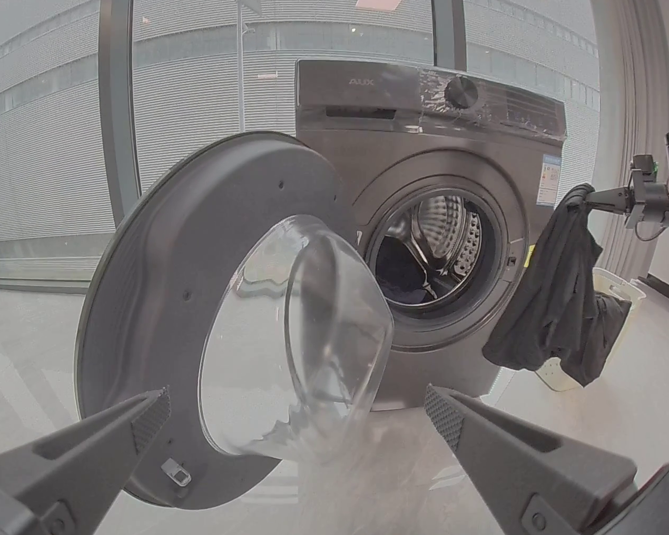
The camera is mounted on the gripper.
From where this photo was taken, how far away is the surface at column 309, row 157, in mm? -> 271mm
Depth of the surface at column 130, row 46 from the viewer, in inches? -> 30.7in
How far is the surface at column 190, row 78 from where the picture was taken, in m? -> 0.918m
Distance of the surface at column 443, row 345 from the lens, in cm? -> 65.7cm
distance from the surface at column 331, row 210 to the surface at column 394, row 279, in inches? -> 22.6in
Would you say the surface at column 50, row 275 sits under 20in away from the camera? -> No
